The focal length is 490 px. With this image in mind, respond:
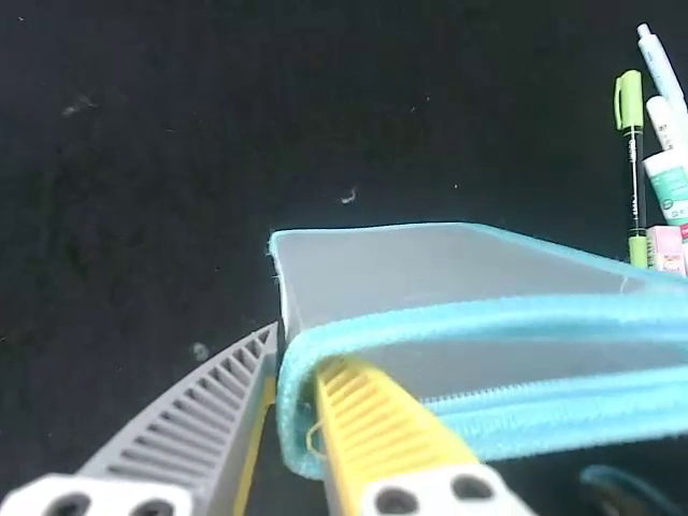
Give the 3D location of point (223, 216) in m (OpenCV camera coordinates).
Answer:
(-0.071, -0.023, 0.316)

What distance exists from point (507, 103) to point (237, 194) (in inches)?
7.51

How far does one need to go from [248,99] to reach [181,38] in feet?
0.216

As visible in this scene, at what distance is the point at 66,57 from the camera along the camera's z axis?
336mm

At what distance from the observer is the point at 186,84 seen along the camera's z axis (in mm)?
333

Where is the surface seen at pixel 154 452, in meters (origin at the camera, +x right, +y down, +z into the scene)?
(-0.030, 0.034, 0.084)

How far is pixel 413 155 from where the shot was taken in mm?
323

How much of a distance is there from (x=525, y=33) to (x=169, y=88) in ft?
0.808

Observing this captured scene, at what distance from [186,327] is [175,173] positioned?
10.1 centimetres

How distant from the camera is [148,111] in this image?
0.329 metres

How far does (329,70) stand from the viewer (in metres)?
0.334

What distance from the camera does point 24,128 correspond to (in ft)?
1.072

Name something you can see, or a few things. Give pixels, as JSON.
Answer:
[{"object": "pouch", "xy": [430, 280]}]

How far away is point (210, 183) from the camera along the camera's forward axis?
32.0 centimetres

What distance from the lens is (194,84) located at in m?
0.333
